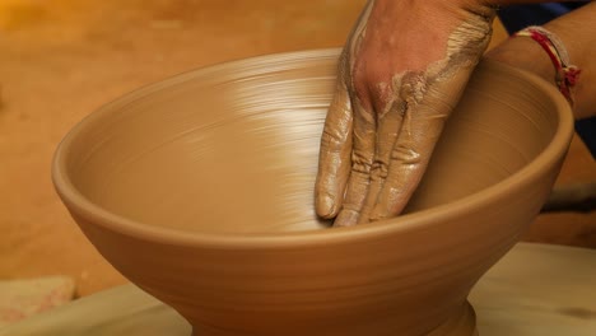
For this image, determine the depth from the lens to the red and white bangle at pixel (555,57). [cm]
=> Approx. 109.9 cm
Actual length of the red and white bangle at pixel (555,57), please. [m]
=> Approx. 0.070 m
